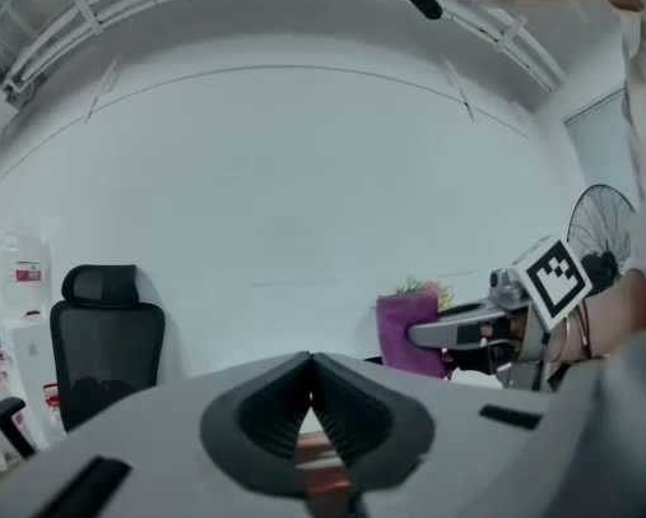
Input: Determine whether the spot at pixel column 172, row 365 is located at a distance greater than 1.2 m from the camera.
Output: No
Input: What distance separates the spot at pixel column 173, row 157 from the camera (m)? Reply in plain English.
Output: 0.642 m from the camera.
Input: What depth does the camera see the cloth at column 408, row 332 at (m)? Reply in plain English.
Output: Somewhere near 0.207 m.
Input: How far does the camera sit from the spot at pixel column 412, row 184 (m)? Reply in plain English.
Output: 0.789 m, roughly.
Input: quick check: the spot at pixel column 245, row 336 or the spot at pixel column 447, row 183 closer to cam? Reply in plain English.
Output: The nearer one is the spot at pixel column 245, row 336.
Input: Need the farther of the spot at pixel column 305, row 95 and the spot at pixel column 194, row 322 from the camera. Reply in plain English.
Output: Looks like the spot at pixel column 305, row 95.
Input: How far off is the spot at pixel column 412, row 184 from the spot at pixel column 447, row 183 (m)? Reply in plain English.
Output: ~0.226 m
